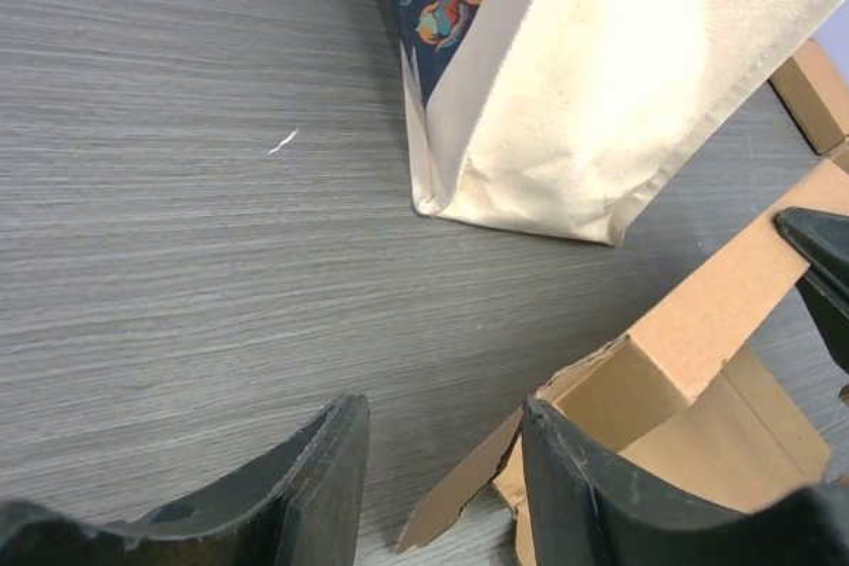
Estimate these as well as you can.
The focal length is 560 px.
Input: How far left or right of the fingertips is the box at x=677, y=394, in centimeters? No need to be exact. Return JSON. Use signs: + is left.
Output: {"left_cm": -7}
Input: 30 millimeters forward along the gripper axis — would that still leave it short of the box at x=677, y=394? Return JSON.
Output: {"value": false}
